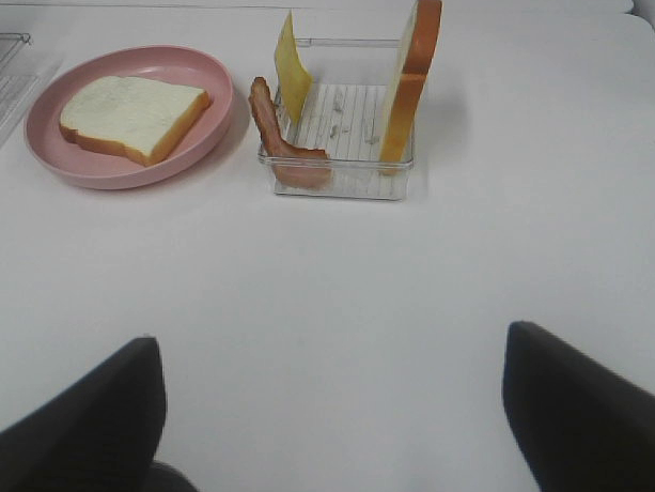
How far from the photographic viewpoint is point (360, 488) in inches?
13.07

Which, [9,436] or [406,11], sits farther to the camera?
[406,11]

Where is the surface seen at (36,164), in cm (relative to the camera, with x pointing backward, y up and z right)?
(-52.7, 8.1, -28.6)

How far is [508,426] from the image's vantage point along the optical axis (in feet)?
1.148

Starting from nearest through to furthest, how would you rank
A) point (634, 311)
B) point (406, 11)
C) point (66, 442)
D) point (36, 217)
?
point (66, 442), point (634, 311), point (36, 217), point (406, 11)

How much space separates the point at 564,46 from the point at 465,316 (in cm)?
38.9

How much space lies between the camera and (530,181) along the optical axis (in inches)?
19.00

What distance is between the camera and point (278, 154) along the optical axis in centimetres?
45.7

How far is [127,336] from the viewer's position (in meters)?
0.405

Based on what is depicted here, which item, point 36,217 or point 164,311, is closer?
point 164,311

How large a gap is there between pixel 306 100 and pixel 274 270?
0.225 metres

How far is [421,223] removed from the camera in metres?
0.459

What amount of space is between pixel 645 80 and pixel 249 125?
0.421 metres

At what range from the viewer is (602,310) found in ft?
1.308

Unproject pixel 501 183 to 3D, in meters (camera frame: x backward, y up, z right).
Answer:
(-0.483, 0.057, 0.157)

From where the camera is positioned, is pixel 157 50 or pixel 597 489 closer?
pixel 597 489

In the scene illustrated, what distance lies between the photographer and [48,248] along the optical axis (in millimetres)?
461

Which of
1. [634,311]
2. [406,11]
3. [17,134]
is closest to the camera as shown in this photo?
[634,311]

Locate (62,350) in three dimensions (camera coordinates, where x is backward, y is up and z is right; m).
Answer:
(-0.400, -0.077, -0.196)

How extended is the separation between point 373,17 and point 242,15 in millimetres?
171

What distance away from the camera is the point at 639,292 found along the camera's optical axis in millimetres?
407

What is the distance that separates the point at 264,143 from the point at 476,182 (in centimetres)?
19.4

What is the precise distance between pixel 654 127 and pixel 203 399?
1.576 ft
